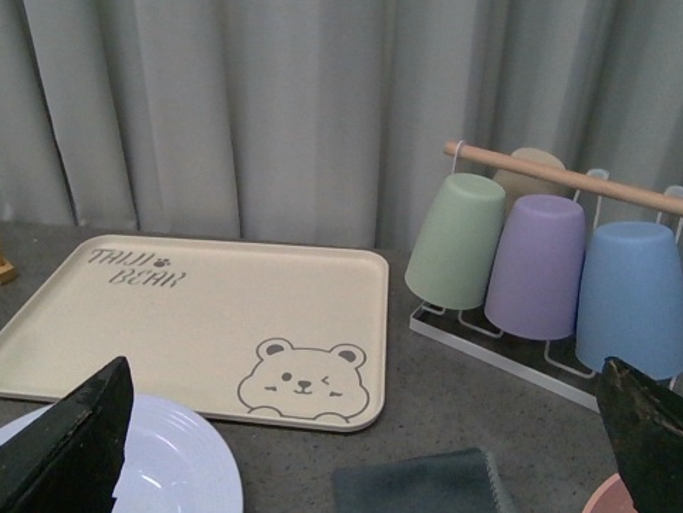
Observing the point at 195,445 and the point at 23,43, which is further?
the point at 23,43

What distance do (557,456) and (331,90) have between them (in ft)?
1.364

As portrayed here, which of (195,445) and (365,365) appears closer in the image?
(195,445)

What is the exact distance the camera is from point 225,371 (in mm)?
528

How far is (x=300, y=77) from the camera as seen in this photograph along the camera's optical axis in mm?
613

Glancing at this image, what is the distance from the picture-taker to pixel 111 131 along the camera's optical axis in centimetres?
67.8

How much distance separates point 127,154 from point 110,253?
129mm

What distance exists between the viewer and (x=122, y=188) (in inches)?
28.48

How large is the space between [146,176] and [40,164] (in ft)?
0.458

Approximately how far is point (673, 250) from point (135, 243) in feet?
1.934

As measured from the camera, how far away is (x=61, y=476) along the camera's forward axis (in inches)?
2.93

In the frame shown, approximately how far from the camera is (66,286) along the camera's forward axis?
2.099 feet

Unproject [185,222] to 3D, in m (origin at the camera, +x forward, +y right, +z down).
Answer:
(0.732, -0.206, -0.045)

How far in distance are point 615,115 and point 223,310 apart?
0.490 meters

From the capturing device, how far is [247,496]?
1.364 ft

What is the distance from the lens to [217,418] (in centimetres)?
47.7

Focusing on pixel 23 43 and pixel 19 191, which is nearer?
pixel 23 43

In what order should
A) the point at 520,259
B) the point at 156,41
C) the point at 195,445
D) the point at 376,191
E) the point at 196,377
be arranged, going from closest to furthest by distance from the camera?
the point at 195,445 < the point at 520,259 < the point at 196,377 < the point at 156,41 < the point at 376,191

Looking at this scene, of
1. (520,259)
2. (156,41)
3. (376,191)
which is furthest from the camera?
(376,191)

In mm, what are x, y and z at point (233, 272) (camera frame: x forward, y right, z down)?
(675, -130, 19)

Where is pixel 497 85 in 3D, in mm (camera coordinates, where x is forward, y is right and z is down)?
(653, 178, -195)

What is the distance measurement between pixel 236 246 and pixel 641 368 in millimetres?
463

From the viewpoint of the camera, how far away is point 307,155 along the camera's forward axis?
66.1 centimetres
